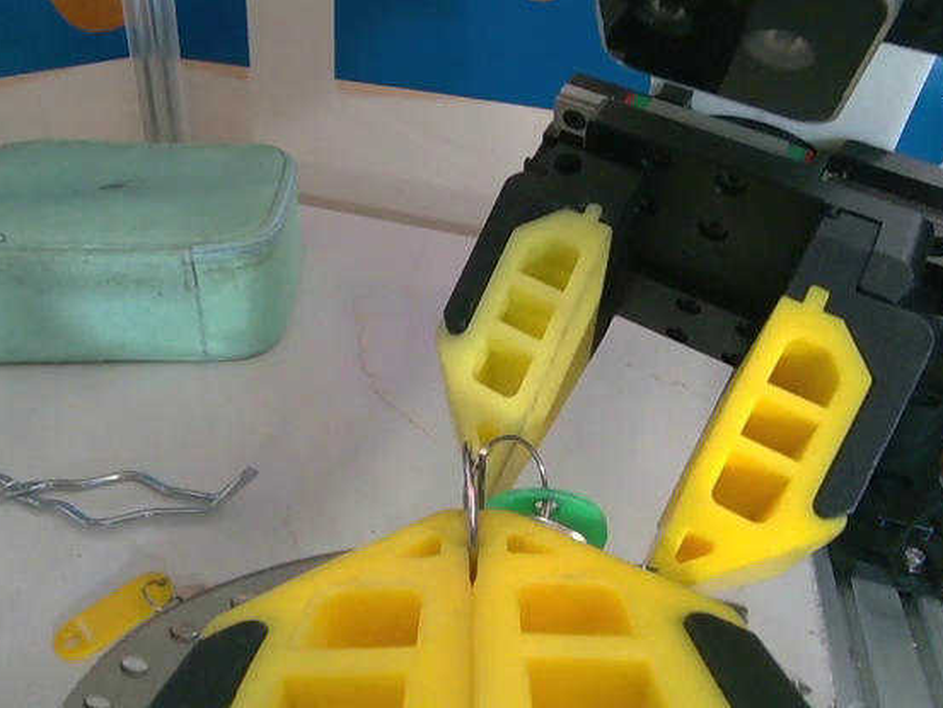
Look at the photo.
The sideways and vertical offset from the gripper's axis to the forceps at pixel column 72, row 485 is 0.212 metres left and 0.171 metres down.
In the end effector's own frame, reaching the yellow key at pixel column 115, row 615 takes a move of 0.155 metres left, 0.177 metres down and 0.130 metres forward.
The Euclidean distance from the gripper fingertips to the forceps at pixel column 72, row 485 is 0.341 metres.
